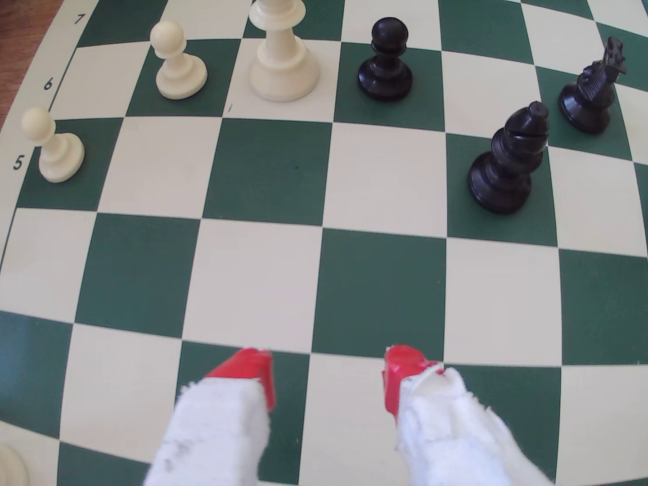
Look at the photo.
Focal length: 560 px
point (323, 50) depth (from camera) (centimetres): 19.0
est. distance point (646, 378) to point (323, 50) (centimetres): 15.9
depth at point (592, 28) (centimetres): 19.9
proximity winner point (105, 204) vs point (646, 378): point (646, 378)
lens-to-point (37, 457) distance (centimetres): 13.7
